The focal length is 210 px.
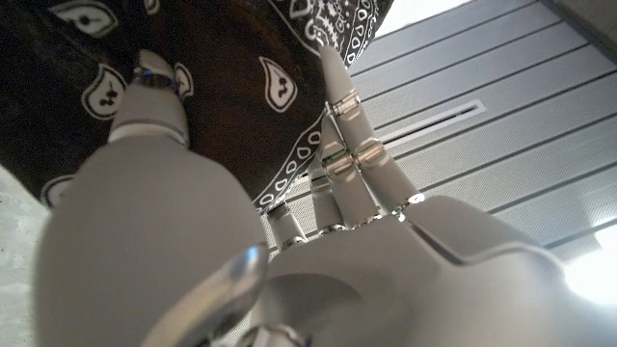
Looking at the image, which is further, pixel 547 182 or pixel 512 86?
pixel 512 86

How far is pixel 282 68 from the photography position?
0.283ft

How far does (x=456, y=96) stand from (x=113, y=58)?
1.559 m

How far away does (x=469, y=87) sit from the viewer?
1257 millimetres

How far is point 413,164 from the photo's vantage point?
114.1 centimetres

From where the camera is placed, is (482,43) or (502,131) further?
(482,43)

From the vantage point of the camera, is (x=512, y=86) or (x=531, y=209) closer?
(x=531, y=209)

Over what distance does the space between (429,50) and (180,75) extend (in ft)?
5.617

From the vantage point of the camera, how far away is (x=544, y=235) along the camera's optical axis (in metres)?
0.957

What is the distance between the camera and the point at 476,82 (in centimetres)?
126.2

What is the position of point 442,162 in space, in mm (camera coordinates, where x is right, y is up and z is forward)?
(725, 81, 1127)

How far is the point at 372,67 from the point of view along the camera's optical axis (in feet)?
4.528

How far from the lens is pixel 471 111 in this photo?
3.956 feet

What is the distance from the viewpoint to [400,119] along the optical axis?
1235 mm

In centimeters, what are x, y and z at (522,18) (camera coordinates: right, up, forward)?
(139.3, 94.2, 137.3)

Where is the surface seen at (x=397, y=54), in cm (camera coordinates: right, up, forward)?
(60.9, 74.5, 139.5)

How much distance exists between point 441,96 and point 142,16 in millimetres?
1511

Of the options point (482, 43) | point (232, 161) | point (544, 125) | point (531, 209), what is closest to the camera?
point (232, 161)

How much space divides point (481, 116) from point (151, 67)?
5.077 feet

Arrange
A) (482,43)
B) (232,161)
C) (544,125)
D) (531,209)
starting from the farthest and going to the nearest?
1. (482,43)
2. (544,125)
3. (531,209)
4. (232,161)

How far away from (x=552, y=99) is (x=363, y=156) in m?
1.735

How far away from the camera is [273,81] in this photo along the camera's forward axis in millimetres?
86

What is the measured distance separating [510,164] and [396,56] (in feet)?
2.800
